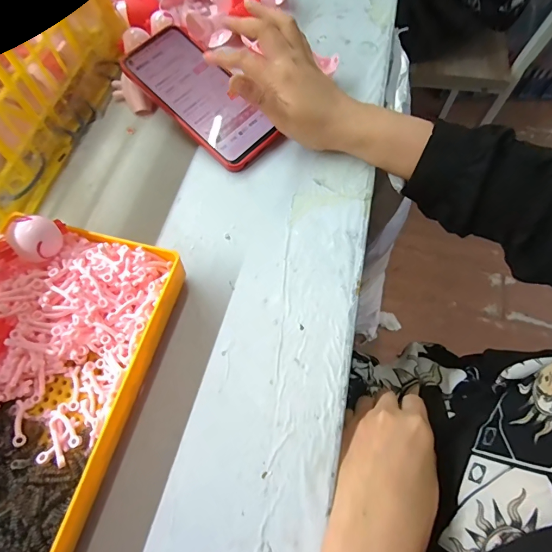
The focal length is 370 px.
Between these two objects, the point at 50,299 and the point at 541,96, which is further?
the point at 541,96

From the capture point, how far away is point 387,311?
43.77 inches

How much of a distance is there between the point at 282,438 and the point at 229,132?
27.9 centimetres

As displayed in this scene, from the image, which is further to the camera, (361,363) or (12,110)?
(361,363)

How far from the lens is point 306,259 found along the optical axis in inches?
12.73

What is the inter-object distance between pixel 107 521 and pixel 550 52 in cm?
164.2

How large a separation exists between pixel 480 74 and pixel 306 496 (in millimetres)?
968

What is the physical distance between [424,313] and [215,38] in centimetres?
93.7

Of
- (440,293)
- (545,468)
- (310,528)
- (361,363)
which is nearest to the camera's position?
(545,468)

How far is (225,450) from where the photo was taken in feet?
0.860

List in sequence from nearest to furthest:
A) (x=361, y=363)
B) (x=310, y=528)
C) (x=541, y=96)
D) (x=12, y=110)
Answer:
(x=310, y=528)
(x=12, y=110)
(x=361, y=363)
(x=541, y=96)

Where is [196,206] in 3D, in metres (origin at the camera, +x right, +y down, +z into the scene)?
(-0.075, -0.066, 0.348)

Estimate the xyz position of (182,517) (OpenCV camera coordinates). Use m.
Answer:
(-0.063, 0.162, 0.247)

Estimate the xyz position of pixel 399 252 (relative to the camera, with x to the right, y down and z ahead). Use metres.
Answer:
(0.372, -0.071, 1.109)

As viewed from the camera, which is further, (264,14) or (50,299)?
(264,14)

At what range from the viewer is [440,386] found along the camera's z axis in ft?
1.313

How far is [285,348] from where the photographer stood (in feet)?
0.961

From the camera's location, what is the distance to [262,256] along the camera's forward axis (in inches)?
12.79

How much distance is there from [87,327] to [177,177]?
17.6 cm

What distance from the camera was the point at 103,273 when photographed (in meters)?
0.271

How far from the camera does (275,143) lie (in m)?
0.372

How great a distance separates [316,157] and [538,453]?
0.955 ft

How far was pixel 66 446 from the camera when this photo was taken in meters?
0.248
